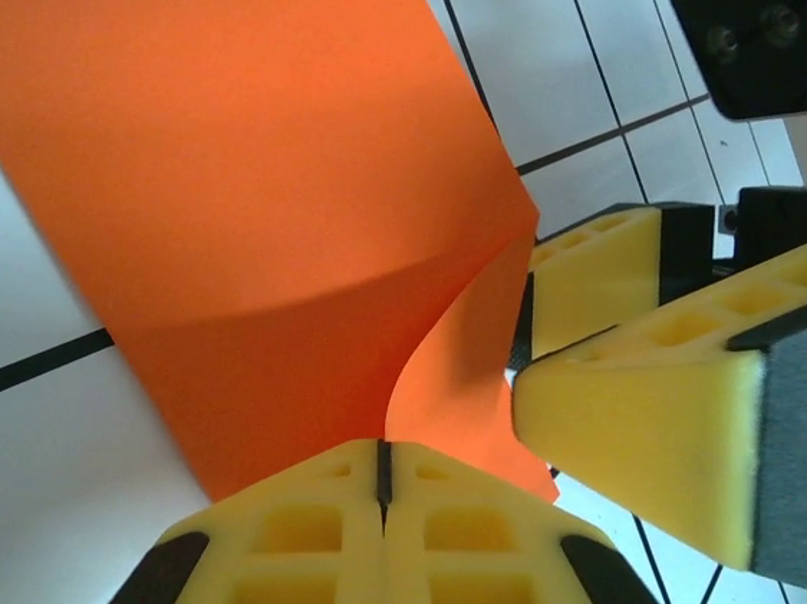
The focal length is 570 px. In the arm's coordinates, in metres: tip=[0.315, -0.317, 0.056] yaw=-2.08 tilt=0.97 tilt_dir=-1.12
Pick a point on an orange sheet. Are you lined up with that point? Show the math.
Orange sheet: pixel (227, 109)
Where the gripper would land if lowered straight down: (255, 459)
Gap right in the image ≈ -0.017 m
Gap up in the image ≈ 0.079 m
Image right, in the arm's axes = (cos(yaw), sin(yaw)) = (cos(-2.08), sin(-2.08)) = (-0.487, -0.873)
Image up, in the arm's axes = (-sin(yaw), cos(yaw)) = (0.873, -0.487)
Move = gap right × image right + gap up × image up = -0.017 × (-0.487, -0.873) + 0.079 × (0.873, -0.487) = (0.077, -0.024) m
Target = tip + move = (0.315, -0.317) + (0.077, -0.024) = (0.392, -0.341) m
Distance to move = √(0.077² + (-0.024)²) = 0.081 m
Lined up (within 0.02 m)? 0.081 ≥ 0.02, so no
